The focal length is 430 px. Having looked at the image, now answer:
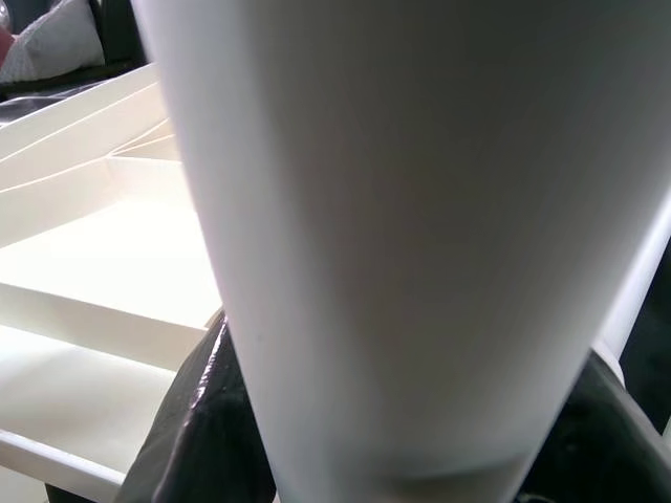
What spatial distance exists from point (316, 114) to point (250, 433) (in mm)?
47

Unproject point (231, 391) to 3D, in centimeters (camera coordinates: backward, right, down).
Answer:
(-6.1, -1.5, 2.1)

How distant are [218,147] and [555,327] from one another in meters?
0.051

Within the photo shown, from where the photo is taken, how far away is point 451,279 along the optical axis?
0.169 feet

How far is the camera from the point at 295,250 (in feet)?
0.173

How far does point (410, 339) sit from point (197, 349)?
0.035 metres

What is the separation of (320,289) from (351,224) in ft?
0.033

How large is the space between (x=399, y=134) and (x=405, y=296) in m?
0.020

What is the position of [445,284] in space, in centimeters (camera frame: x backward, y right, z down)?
(-5.2, 1.4, 0.5)

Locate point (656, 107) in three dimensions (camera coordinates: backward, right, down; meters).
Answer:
(-0.045, 0.035, -0.015)

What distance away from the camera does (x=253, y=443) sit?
2.48 inches

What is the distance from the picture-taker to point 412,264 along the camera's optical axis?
51 millimetres

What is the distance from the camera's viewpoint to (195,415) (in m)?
0.058

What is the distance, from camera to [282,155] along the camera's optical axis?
48 millimetres

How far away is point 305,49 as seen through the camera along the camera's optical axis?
0.137 feet

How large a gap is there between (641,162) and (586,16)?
0.80 inches

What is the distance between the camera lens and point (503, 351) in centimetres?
5.7

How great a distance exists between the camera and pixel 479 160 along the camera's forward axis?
4.5 centimetres
